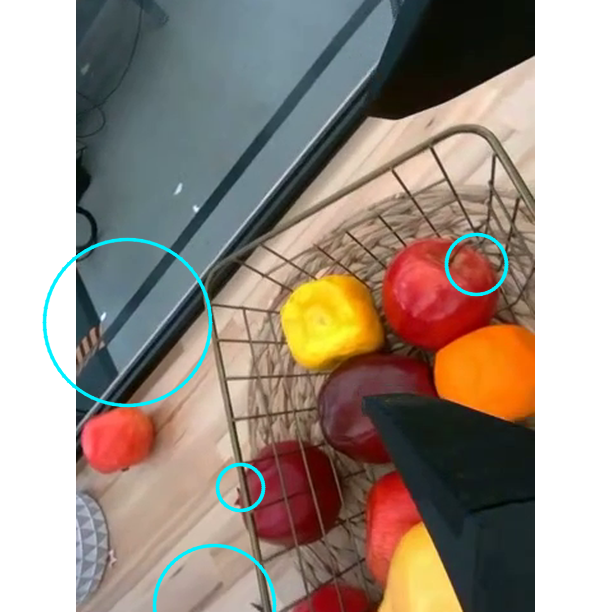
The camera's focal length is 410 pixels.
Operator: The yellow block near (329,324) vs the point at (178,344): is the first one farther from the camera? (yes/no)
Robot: no
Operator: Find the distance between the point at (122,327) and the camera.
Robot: 1835mm
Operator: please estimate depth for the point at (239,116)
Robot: 1684mm
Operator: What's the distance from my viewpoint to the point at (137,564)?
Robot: 481mm
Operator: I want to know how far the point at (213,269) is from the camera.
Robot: 316mm
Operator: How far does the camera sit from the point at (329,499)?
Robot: 323mm
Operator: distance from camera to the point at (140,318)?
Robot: 1785mm
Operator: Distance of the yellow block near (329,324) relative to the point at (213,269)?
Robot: 97mm
